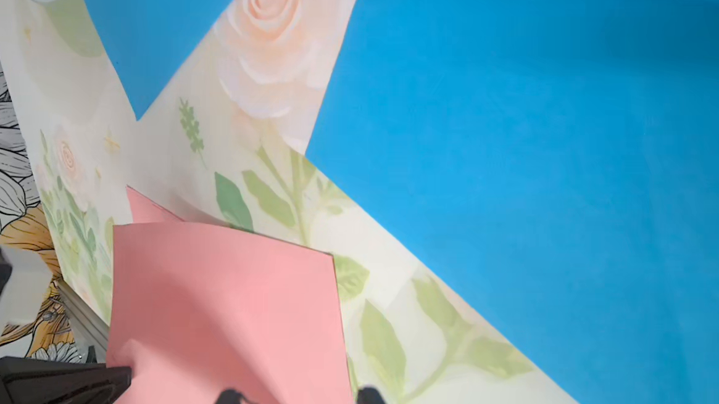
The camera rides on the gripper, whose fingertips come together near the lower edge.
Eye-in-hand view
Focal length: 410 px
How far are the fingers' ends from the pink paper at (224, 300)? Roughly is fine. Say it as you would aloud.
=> nine inches
